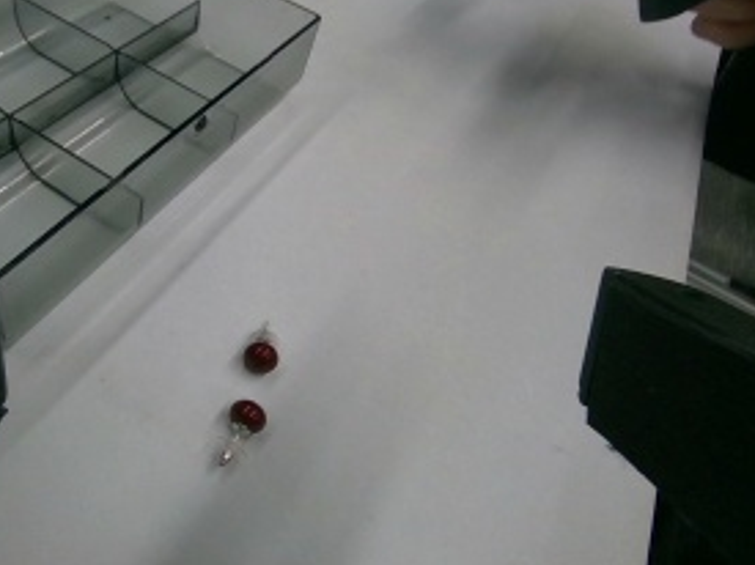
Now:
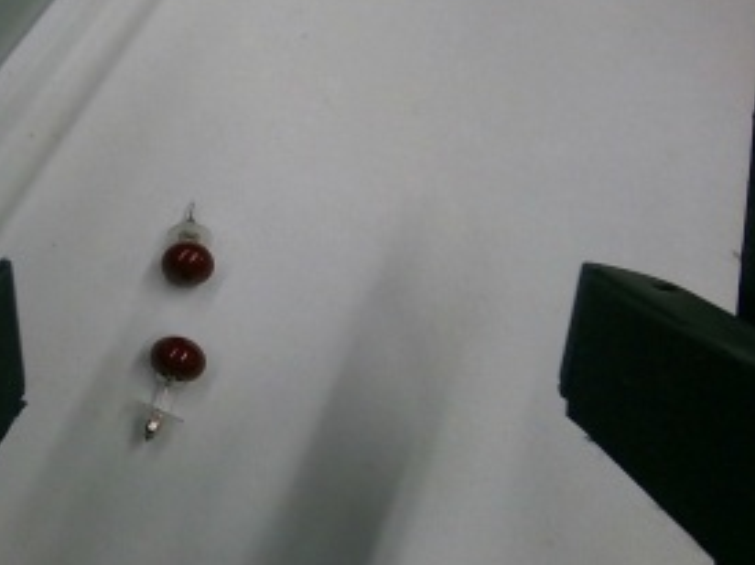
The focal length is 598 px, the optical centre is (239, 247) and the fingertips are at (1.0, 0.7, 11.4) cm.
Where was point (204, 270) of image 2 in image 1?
[272, 362]
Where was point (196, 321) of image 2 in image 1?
[263, 395]
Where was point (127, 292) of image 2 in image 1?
[217, 370]
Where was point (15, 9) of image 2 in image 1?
[171, 185]
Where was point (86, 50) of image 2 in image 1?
[207, 216]
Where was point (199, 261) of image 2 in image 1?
[268, 356]
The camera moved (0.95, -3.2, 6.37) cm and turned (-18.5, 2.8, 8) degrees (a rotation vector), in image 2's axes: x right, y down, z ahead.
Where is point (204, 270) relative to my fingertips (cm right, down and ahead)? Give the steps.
Match in image 1: (272, 362)
Lens distortion: small
With the camera's turn undone = (272, 362) rotated by (18.5, -2.8, -8) degrees = (244, 164)
Disparity in y = 164 - 270 = -106 px
Pixels from centre = 164 - 247 = -83 px
Depth = (focal length * move down - pixels from centre * move ahead) / disparity = (598 * (-3.2) - (-83) * 6.37) / (-106) = (-1913.6 - (-528.71)) / (-106) = -1384.89 / (-106) = 13.1 cm
Right of the camera = (x - centre x) * depth / focal length = (204 - 239) * 13.1 / 598 = -0.8 cm
Down from the camera = (y - centre y) * depth / focal length = (270 - 247) * 13.1 / 598 = 0.5 cm
Offset = (right, down, depth) - fingertips = (-0.8, 0.5, 13.1) - (1.0, 0.7, 11.4) = (-1.8, -0.2, 1.7) cm
Between the fingers? no
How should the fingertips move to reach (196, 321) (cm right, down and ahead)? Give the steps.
Match in image 1: (263, 395)
Lens distortion: small
With the camera's turn undone = (263, 395) rotated by (18.5, -2.8, -8) degrees = (240, 197)
Disparity in y = 197 - 321 = -124 px
Pixels from centre = 197 - 247 = -50 px
Depth = (focal length * move down - pixels from centre * move ahead) / disparity = (598 * (-3.2) - (-50) * 6.37) / (-124) = (-1913.6 - (-318.5)) / (-124) = -1595.1 / (-124) = 12.9 cm
Right of the camera = (x - centre x) * depth / focal length = (196 - 239) * 12.9 / 598 = -0.9 cm
Down from the camera = (y - centre y) * depth / focal length = (321 - 247) * 12.9 / 598 = 1.6 cm
Offset = (right, down, depth) - fingertips = (-0.9, 1.6, 12.9) - (1.0, 0.7, 11.4) = (-1.9, 0.9, 1.5) cm
Between the fingers? maybe
